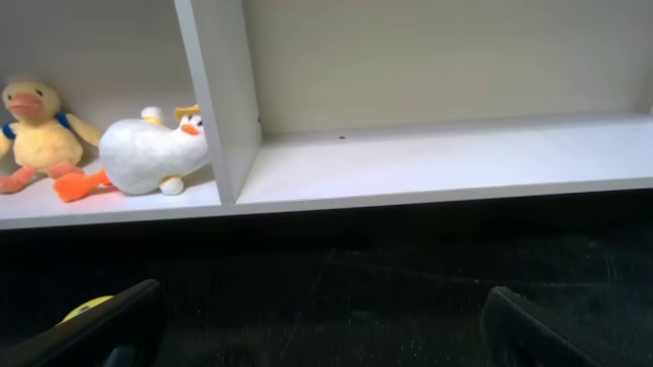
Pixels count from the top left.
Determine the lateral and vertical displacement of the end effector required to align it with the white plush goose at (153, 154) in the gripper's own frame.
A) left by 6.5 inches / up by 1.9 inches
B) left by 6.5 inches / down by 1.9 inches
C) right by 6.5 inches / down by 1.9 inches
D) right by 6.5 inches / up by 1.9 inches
B) left by 6.5 inches / down by 1.9 inches
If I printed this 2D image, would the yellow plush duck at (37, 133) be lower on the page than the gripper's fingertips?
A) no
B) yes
A) no
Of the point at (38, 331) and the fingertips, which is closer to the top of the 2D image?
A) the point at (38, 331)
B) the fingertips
B) the fingertips
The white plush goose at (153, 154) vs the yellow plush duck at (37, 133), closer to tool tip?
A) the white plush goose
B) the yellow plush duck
A) the white plush goose
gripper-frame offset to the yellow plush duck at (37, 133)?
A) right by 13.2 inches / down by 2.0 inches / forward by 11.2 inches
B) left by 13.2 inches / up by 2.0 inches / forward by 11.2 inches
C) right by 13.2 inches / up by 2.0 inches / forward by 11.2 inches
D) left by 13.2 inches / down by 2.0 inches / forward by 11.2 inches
D) left by 13.2 inches / down by 2.0 inches / forward by 11.2 inches
